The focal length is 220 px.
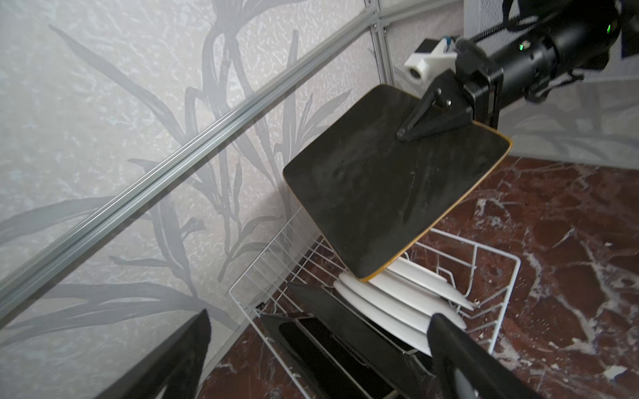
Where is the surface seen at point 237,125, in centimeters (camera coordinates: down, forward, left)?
(-13.4, 44.2, 15.9)

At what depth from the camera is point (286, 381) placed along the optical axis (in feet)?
1.48

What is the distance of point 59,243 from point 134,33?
1.022 ft

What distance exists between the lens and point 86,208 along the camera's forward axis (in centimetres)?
35.3

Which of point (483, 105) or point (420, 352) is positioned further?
point (420, 352)

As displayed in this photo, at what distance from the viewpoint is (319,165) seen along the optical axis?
0.32 metres

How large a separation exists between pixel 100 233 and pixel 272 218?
33.2cm

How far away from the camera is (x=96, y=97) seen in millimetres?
334

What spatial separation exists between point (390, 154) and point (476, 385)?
0.24 meters

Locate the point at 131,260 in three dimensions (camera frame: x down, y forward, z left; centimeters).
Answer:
(10.6, 41.0, 34.2)

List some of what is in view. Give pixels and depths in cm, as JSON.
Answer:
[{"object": "round plates", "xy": [400, 296], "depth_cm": 30.1}]

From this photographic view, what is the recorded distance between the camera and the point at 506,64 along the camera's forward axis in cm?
22.9

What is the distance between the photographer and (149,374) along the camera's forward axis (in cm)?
6.5

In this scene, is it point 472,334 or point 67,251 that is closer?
point 67,251

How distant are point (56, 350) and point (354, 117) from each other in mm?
595

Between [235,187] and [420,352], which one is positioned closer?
[420,352]

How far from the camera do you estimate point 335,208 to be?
0.890 feet

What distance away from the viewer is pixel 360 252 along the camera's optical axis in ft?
0.76
